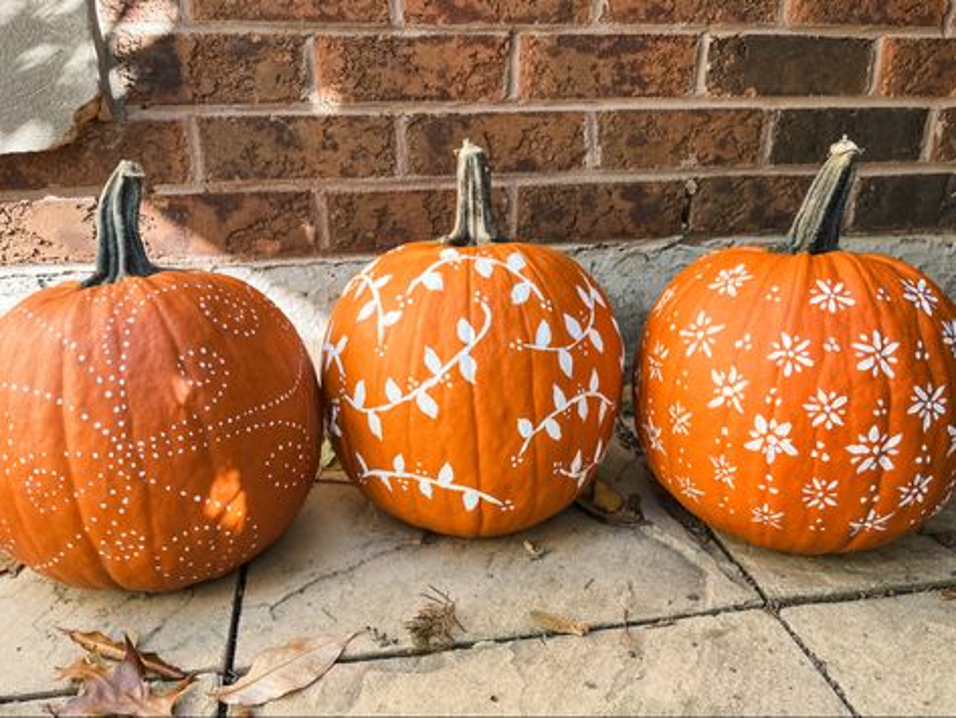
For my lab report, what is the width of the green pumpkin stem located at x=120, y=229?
34 millimeters.
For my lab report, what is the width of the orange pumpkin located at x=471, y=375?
257 millimeters.
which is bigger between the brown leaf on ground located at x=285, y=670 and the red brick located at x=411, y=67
The red brick.
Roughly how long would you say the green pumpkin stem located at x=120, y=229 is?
102 millimeters.
